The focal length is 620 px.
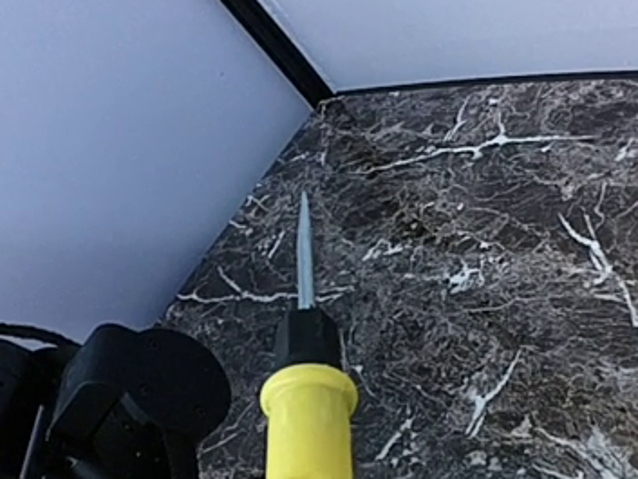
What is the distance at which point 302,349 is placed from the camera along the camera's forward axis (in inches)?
4.68

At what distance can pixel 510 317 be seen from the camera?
44.0 cm

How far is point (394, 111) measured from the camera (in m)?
0.736

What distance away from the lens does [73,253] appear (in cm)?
73.0

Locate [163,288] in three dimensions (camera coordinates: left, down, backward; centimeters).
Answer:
(20.6, 6.4, -80.4)

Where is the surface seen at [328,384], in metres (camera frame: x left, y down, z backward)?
(-0.002, 0.027, -0.114)

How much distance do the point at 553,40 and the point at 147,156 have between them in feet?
1.684

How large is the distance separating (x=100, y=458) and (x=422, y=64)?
61.4cm

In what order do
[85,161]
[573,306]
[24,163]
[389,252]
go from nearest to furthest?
[573,306] < [389,252] < [24,163] < [85,161]

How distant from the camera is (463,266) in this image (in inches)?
19.76

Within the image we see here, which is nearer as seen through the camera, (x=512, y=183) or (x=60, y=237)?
(x=512, y=183)

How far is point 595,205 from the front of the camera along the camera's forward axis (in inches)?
17.88

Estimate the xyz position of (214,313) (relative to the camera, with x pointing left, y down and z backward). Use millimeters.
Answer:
(118, 83, -690)

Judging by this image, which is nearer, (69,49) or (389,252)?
(389,252)

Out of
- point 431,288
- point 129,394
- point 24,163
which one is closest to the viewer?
point 129,394

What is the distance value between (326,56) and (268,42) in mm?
87

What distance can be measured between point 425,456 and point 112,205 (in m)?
0.523

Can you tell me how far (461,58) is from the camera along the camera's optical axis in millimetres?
686

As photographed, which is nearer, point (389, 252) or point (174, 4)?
point (389, 252)

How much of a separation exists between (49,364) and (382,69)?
61.6 centimetres

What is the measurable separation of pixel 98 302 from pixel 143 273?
7.1 centimetres

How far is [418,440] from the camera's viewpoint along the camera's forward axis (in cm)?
41.8

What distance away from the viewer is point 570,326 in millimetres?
400
